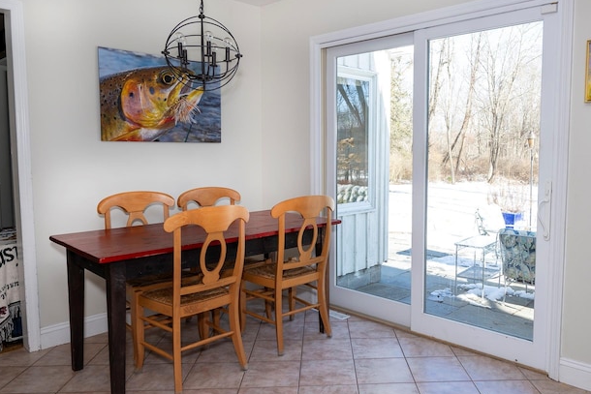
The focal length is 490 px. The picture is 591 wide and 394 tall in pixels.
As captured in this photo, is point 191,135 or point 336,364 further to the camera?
point 191,135

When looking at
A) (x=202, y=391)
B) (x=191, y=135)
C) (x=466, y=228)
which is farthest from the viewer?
(x=191, y=135)

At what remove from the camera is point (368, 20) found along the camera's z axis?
3476 millimetres

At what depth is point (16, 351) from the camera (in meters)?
3.16

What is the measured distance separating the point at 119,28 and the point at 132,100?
1.64 ft

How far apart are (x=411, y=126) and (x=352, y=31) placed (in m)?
0.83

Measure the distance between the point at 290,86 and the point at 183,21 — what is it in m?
0.99

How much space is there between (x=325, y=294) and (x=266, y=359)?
603mm

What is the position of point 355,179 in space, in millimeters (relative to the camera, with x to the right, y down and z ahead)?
(461, -135, 3795)

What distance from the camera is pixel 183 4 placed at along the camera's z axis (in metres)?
3.75

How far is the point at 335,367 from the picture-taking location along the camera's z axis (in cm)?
289

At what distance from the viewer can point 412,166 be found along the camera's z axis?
3.35 metres

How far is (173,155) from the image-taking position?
378 cm

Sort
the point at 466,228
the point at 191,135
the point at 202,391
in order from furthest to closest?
the point at 191,135, the point at 466,228, the point at 202,391

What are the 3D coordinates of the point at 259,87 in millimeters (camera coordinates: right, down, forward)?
(-321, -969, 4337)

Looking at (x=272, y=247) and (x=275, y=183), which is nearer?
(x=272, y=247)

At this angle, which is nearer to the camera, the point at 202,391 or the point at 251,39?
the point at 202,391

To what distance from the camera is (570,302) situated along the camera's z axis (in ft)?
8.69

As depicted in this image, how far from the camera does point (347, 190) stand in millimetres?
3856

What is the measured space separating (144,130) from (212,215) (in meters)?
1.36

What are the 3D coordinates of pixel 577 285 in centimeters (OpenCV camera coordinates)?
(151, 47, 262)

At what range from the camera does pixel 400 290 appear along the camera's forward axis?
355cm

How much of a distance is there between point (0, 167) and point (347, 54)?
3.52 metres
